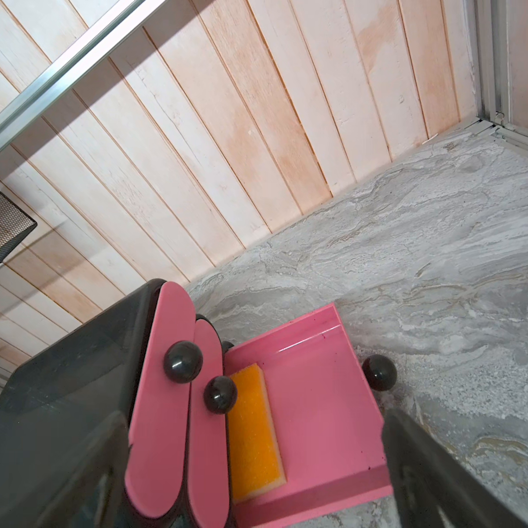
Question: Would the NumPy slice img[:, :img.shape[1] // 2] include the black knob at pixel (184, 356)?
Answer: yes

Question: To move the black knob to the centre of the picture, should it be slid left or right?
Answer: right

